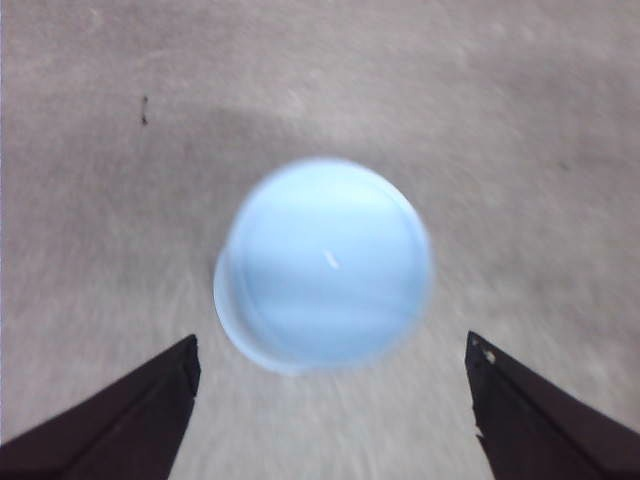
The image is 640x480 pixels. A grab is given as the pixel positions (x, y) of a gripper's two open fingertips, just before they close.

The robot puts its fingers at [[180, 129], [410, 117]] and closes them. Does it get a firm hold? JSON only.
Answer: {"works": false, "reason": "misses"}

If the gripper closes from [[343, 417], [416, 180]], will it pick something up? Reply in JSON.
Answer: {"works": true}

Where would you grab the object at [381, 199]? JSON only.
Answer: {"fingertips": [[246, 179], [396, 364]]}

